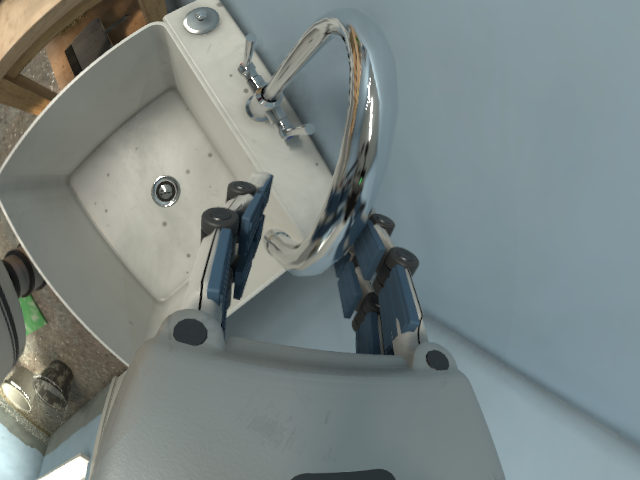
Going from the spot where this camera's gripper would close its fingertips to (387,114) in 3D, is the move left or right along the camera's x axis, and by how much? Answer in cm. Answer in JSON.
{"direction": "right", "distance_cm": 3.7}

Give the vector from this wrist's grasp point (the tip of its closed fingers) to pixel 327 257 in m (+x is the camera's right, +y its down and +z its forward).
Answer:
(0.013, 0.014, -0.017)

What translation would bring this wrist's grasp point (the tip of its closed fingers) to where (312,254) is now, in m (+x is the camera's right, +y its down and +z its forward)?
(0.005, 0.013, -0.012)

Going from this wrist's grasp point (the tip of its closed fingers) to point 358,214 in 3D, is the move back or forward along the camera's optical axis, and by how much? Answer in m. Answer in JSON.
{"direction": "back", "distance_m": 0.037}

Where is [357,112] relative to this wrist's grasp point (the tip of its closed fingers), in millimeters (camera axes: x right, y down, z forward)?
(25, -48, -54)

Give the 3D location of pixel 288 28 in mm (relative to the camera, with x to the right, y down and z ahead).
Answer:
(-43, -286, 255)

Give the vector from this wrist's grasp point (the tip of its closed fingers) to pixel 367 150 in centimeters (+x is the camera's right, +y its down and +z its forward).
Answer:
(2.8, -3.1, -5.2)

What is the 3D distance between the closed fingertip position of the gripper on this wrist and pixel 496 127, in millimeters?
170

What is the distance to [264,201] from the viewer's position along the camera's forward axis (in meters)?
0.132

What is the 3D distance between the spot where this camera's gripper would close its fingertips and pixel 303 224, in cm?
32.9

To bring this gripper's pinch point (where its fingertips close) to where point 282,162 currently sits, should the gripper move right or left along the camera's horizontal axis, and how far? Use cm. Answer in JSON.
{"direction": "left", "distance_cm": 5.8}

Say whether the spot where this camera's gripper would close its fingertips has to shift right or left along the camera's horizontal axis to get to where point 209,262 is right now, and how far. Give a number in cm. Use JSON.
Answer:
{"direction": "left", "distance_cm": 2.3}

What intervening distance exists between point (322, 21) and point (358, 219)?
14.4cm

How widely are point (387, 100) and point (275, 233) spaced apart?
162 millimetres

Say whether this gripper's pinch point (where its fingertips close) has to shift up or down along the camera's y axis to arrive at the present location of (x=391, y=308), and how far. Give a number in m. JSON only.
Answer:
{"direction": "down", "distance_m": 0.030}

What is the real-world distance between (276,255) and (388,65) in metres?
0.154

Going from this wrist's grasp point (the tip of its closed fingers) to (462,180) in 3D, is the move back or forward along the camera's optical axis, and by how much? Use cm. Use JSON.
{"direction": "forward", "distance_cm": 7.3}

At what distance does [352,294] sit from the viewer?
0.404 feet

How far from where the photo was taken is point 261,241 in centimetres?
64.3

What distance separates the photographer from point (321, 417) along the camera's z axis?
0.038 metres
